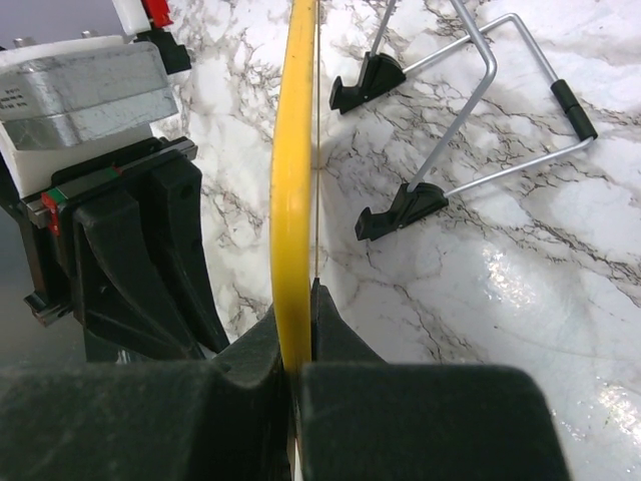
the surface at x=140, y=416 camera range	31 millimetres
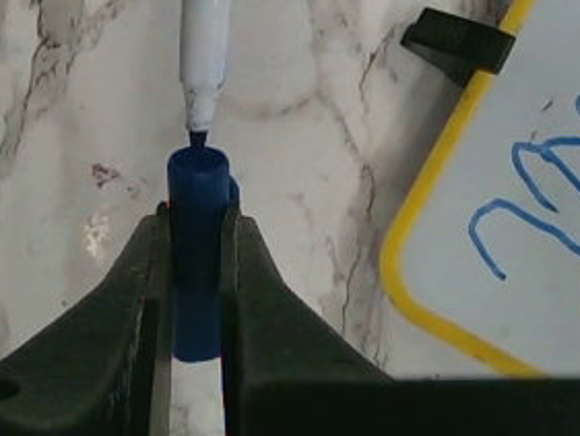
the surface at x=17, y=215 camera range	234 millimetres
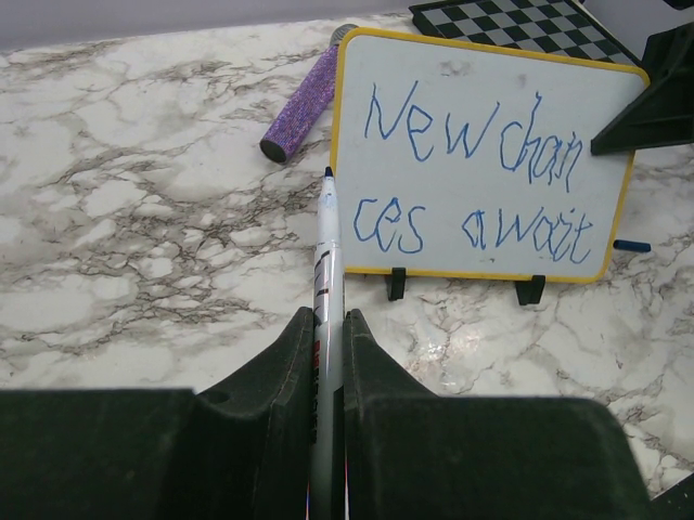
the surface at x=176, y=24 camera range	562 millimetres
